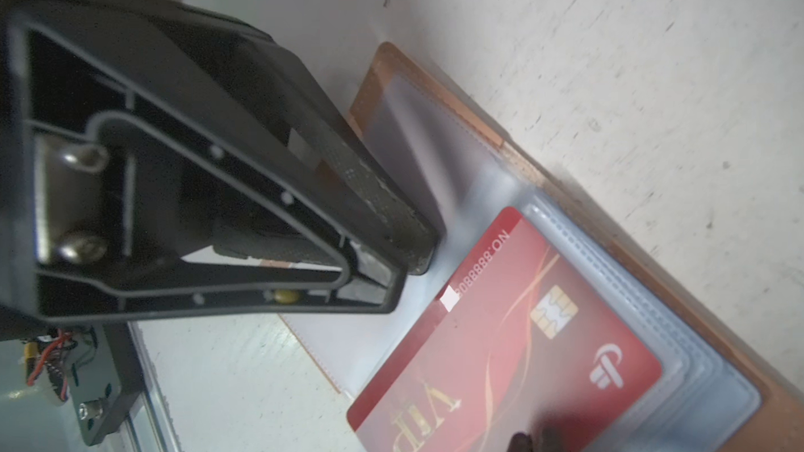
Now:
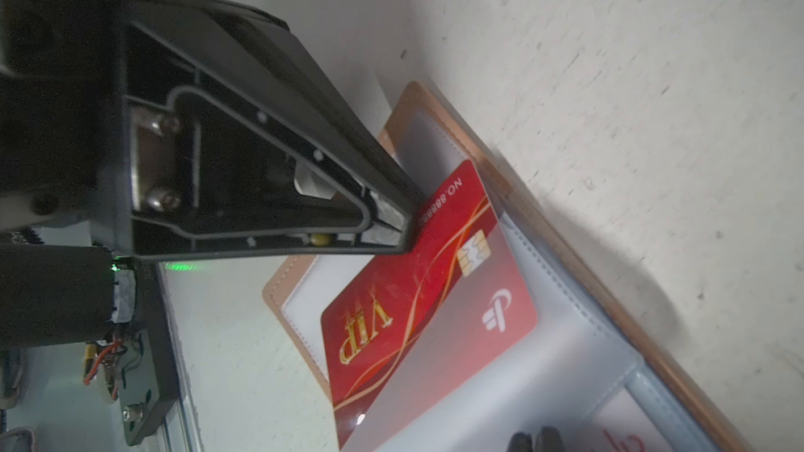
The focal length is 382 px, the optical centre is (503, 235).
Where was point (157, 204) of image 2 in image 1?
moved
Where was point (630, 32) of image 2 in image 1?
out of view
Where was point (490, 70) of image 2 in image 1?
[485, 15]
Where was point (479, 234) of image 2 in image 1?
moved
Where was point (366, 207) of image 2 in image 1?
moved
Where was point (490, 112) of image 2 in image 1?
[488, 59]
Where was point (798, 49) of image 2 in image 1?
out of view
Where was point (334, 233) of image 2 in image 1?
moved
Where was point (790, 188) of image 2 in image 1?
[793, 115]
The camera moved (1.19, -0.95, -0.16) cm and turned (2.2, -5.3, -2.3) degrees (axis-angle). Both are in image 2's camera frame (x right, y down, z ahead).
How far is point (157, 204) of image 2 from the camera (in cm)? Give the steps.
Same point in image 1: it moved, so can't triangulate
Depth ≈ 11.1 cm
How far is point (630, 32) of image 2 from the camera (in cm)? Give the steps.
Same point in image 1: out of view, so can't triangulate
Depth ≈ 9.8 cm
